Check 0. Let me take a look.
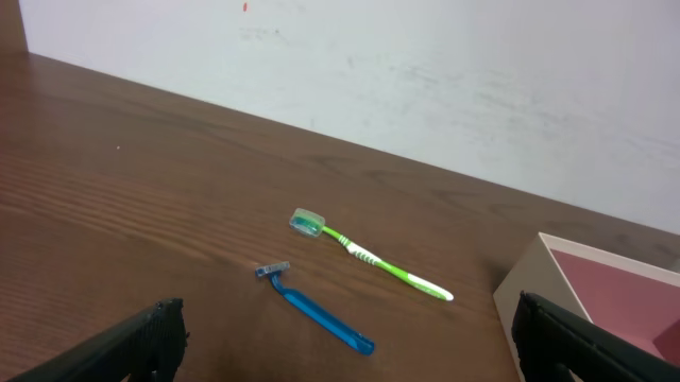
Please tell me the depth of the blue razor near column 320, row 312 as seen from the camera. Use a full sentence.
The distance between the lens and the blue razor near column 320, row 312 is 28.9 cm.
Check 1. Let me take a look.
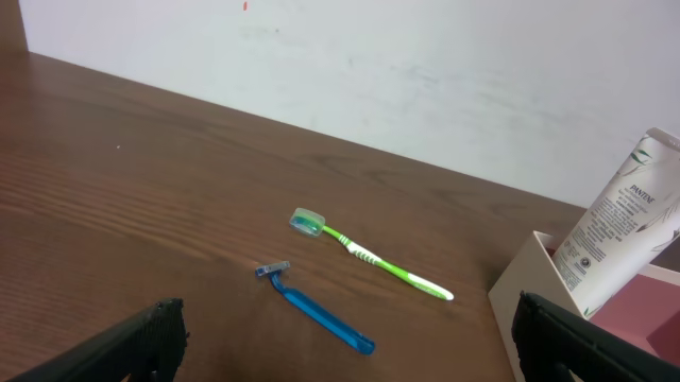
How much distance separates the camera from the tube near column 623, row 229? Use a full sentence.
The distance between the lens and the tube near column 623, row 229 is 23.8 cm.
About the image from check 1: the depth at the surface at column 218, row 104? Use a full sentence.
Seen from the camera, the surface at column 218, row 104 lies at a depth of 59.7 cm.
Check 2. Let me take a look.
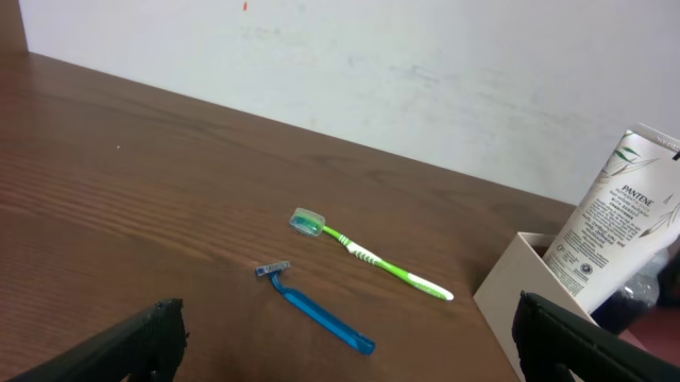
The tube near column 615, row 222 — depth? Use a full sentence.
The tube near column 615, row 222 is at a depth of 24.4 cm.
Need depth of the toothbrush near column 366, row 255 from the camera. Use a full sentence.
The camera sees the toothbrush near column 366, row 255 at a depth of 36.4 cm.
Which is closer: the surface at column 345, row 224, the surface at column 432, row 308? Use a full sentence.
The nearer to the camera, of the surface at column 345, row 224 and the surface at column 432, row 308, is the surface at column 432, row 308.
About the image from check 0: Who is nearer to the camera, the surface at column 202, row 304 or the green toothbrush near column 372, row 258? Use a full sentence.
Comparing the surface at column 202, row 304 and the green toothbrush near column 372, row 258, the smaller distance from the camera belongs to the surface at column 202, row 304.
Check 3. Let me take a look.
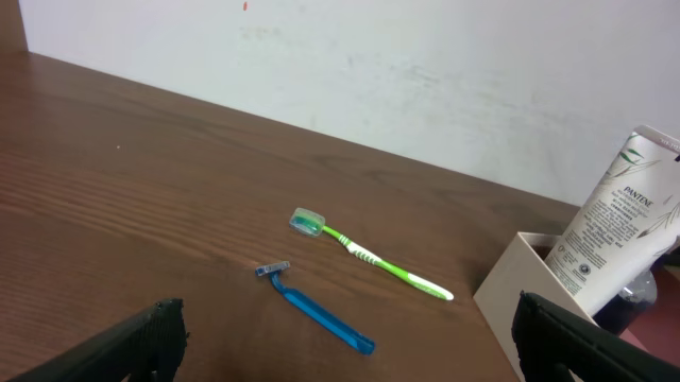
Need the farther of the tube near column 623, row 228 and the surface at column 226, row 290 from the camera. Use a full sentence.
Of the tube near column 623, row 228 and the surface at column 226, row 290, the more distant from the viewpoint is the surface at column 226, row 290.
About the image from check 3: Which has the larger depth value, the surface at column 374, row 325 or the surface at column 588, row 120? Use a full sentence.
Looking at the surface at column 374, row 325 and the surface at column 588, row 120, the one further back is the surface at column 588, row 120.
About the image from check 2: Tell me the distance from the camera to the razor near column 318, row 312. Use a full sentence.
The z-distance from the camera to the razor near column 318, row 312 is 28.9 cm.
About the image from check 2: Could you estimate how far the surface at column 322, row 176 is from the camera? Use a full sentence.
The estimated depth of the surface at column 322, row 176 from the camera is 49.1 cm.
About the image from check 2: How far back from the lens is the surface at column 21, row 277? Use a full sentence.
As far as I can tell, the surface at column 21, row 277 is 25.2 cm from the camera.
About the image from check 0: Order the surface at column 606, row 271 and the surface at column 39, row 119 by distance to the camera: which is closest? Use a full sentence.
Of the surface at column 39, row 119 and the surface at column 606, row 271, the one nearer the lens is the surface at column 606, row 271.
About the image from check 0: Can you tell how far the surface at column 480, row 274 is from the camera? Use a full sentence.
The surface at column 480, row 274 has a depth from the camera of 40.2 cm.
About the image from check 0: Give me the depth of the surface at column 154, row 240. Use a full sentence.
In camera coordinates, the surface at column 154, row 240 has a depth of 31.4 cm.
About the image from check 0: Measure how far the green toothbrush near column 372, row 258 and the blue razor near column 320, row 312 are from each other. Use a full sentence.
The actual distance between the green toothbrush near column 372, row 258 and the blue razor near column 320, row 312 is close to 9.4 cm.
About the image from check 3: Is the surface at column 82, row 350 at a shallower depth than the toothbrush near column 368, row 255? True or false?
true
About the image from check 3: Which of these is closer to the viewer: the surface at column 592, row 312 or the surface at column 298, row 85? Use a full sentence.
Measured from the camera, the closer of the surface at column 592, row 312 and the surface at column 298, row 85 is the surface at column 592, row 312.
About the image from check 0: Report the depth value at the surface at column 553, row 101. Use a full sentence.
The camera depth at the surface at column 553, row 101 is 55.4 cm.
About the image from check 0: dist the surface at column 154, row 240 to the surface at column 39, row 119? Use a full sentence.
A straight line from the surface at column 154, row 240 to the surface at column 39, row 119 would be 26.5 cm long.
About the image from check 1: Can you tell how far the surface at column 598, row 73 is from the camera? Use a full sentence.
The surface at column 598, row 73 appears at a camera distance of 52.8 cm.
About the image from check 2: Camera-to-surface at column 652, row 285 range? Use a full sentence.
Along the camera's viewing axis, the surface at column 652, row 285 is 25.9 cm out.
